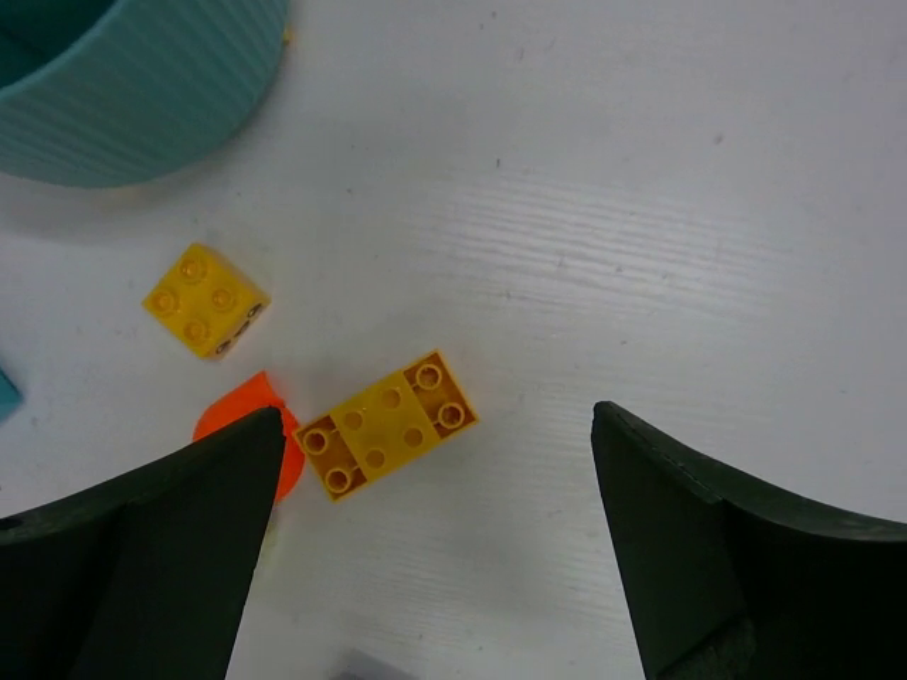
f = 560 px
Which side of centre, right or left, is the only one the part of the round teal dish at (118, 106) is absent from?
Right
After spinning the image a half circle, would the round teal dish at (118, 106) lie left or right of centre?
Right
